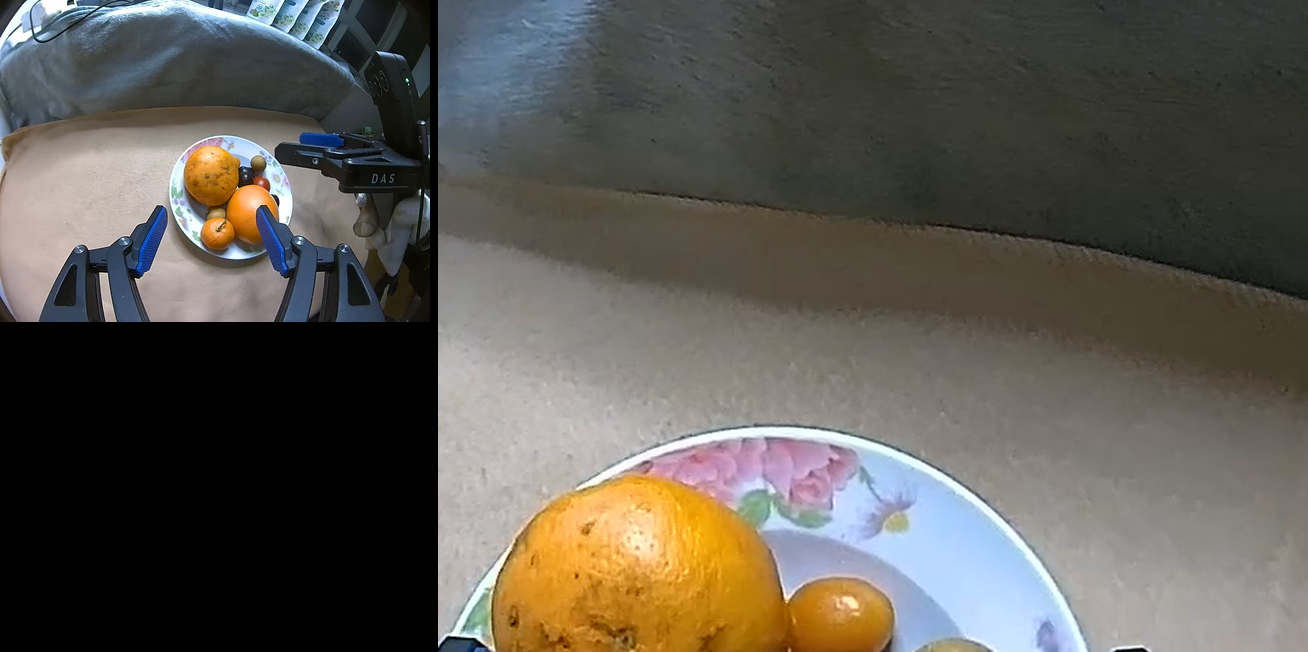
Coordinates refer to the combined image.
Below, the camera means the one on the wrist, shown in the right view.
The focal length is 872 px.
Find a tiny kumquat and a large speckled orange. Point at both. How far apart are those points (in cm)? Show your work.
Tiny kumquat: pixel (839, 620), depth ≈ 20.7 cm
Large speckled orange: pixel (638, 624), depth ≈ 18.9 cm
Offset in the image plane ≈ 4.6 cm
Depth offset = 20.7 - 18.9 = 1.8 cm
Straight-line distance = √(offset in the image plane² + depth offset²) = √(4.6² + 1.8²) = 4.9 cm
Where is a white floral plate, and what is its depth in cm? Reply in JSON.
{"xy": [1007, 604], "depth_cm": 21.0}
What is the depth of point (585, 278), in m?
0.332
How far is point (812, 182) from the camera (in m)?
0.278
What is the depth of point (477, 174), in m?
0.380
